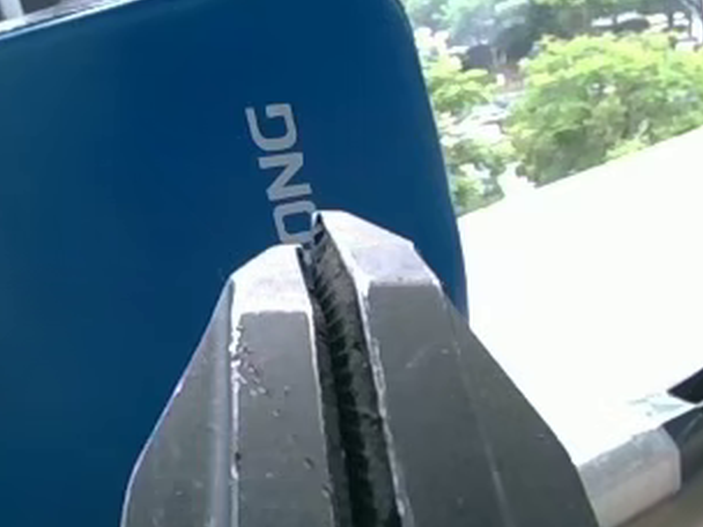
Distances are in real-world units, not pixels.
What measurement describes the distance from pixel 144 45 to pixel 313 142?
0.047 meters

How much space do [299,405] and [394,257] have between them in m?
0.023

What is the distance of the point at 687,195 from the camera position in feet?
1.345

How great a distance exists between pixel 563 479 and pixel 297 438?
1.9 cm

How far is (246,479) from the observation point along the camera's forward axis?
6.4cm

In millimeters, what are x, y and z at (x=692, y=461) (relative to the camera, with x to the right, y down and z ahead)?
(76, 45, 219)

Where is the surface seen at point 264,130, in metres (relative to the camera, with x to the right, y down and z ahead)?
(-0.021, -0.032, 0.215)

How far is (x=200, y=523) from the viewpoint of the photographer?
0.205ft

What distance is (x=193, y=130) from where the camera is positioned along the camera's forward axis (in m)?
0.208

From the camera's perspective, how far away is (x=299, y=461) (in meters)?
0.066

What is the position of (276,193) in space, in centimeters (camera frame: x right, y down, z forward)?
(-1.8, -1.7, 21.9)

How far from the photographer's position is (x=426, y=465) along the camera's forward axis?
66 millimetres

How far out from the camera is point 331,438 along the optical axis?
0.229 ft

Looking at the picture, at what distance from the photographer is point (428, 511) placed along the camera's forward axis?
63 millimetres

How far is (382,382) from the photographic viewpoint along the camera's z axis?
0.236 feet

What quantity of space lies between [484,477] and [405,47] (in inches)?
7.02
